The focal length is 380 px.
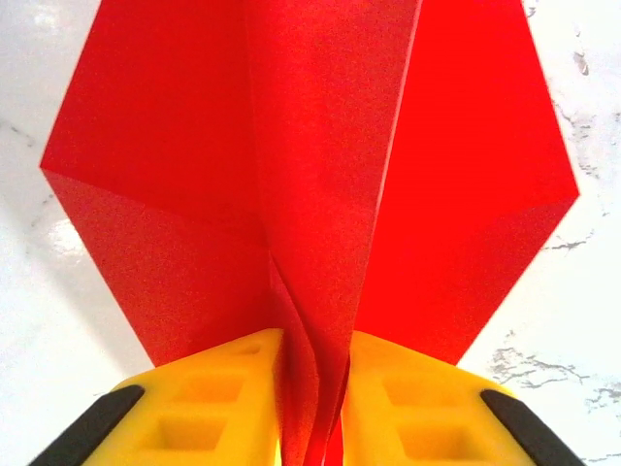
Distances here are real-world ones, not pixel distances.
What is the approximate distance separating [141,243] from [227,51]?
5.0cm

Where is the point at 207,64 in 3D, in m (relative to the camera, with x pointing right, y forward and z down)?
(-0.024, 0.090, -0.040)

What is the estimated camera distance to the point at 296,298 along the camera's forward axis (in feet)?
0.283

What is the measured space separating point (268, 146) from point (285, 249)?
2.5 cm

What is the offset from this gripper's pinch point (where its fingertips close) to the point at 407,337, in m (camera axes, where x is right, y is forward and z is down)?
(0.026, 0.011, 0.000)

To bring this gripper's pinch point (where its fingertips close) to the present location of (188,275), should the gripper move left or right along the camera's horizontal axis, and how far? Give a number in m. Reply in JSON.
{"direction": "left", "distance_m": 0.031}

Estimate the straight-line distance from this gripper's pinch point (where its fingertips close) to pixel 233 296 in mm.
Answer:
24

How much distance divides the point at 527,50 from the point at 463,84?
21mm

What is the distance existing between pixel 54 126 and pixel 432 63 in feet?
0.308

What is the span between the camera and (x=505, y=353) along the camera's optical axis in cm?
11.2

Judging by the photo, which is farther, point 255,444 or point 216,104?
point 216,104

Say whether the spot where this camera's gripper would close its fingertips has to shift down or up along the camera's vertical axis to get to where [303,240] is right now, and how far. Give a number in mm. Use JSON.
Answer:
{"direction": "up", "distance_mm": 28}

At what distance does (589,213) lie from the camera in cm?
11.0

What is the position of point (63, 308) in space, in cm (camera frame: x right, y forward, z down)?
(-6.4, 9.8, 2.0)

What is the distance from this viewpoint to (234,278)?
95 mm

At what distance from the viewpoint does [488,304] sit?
10.8 centimetres

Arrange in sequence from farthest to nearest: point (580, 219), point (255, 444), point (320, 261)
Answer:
point (580, 219) → point (320, 261) → point (255, 444)

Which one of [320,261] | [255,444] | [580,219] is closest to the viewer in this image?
[255,444]

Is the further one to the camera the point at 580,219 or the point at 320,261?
the point at 580,219

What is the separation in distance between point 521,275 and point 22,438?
144 millimetres

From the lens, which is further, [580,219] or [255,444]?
[580,219]

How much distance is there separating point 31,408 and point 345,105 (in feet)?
0.365

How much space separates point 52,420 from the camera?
0.101 m

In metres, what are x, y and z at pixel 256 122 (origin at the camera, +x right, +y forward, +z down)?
(-0.013, 0.091, -0.026)

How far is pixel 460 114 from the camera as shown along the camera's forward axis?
101mm

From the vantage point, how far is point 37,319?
9.7 cm

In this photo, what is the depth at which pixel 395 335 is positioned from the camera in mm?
105
